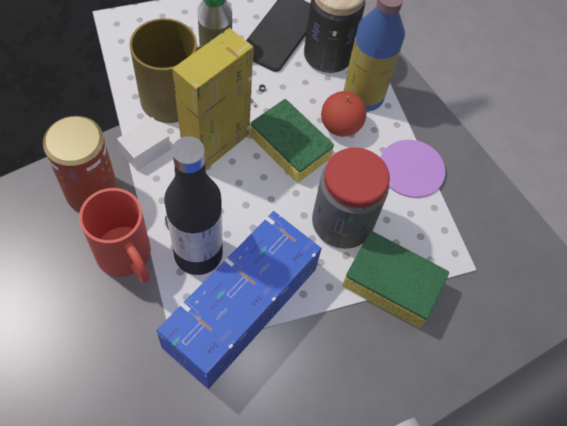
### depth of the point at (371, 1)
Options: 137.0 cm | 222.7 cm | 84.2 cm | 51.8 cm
222.7 cm

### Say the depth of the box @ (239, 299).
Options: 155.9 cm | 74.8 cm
74.8 cm

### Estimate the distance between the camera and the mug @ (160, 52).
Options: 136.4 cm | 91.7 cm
91.7 cm

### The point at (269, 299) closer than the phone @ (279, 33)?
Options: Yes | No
Yes

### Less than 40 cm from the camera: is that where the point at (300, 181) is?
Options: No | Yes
No

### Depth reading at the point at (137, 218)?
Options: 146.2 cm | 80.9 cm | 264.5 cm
80.9 cm

